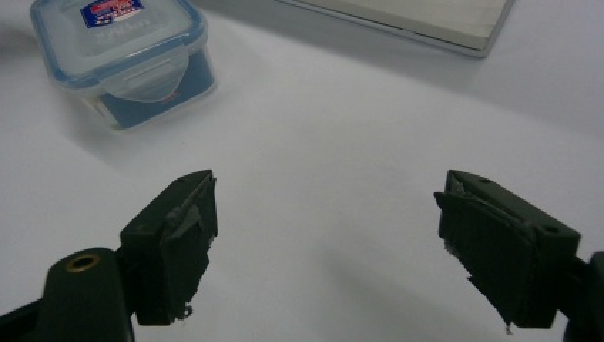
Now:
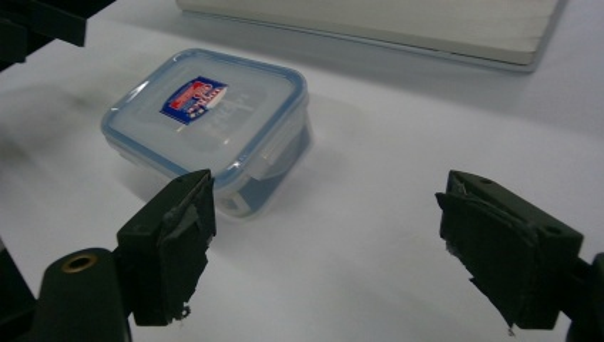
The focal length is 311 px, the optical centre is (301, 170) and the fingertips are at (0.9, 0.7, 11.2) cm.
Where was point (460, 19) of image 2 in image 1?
[423, 1]
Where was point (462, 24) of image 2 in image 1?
[424, 7]
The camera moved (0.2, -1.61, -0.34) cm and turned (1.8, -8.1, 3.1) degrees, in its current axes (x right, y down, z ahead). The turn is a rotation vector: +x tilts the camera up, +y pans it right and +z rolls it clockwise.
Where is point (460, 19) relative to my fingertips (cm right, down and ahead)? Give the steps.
Match in image 1: (423, 1)
Lens distortion: small
Corrected for the turn = (423, 1) rotated by (-1.8, 8.1, -3.1) degrees = (464, -5)
Disparity in y = -5 - 19 = -24 px
Pixels from centre = -5 - 170 = -175 px
Depth = (focal length · move down - pixels from centre · move ahead) / disparity = (311 · (-1.61) - (-175) · (-0.34)) / (-24) = (-500.71 - 59.5) / (-24) = -560.21 / (-24) = 23.3 cm
Right of the camera ≈ 12.1 cm
Down from the camera ≈ -11.5 cm
Offset = (right, down, depth) - fingertips = (12.1, -11.5, 23.3) - (0.9, 0.7, 11.2) = (11.2, -12.2, 12.1) cm
Would the fingertips close on that exact spot? no
